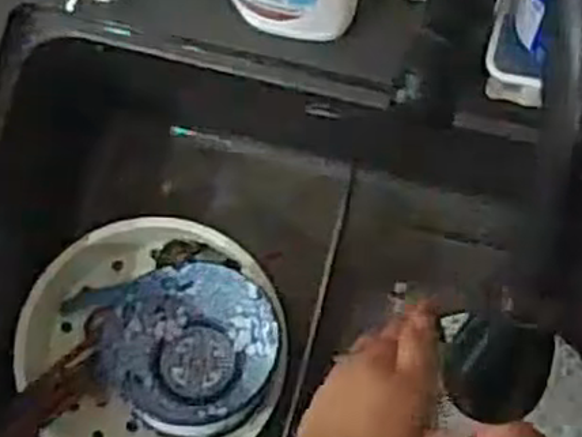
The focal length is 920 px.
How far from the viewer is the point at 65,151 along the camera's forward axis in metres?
0.785

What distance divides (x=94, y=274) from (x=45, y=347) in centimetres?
7.9

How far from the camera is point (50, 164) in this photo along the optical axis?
0.775 meters

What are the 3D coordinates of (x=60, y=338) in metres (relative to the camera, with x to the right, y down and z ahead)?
(-0.203, 0.107, 0.839)

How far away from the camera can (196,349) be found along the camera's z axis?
726 millimetres

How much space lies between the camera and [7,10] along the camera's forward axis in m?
0.715

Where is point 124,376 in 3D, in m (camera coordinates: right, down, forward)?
(-0.124, 0.119, 0.706)

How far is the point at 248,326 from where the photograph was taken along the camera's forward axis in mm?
734

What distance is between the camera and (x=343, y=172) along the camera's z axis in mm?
840

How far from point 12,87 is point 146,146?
153 millimetres

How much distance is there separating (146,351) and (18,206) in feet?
0.520

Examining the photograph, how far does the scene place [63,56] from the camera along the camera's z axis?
750mm

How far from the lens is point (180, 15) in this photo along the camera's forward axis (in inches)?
30.52

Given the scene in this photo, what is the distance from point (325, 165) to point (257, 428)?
9.52 inches

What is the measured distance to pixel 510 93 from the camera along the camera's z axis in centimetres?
64.7

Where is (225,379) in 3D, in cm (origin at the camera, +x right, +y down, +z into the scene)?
(-5.1, 12.7, 72.9)
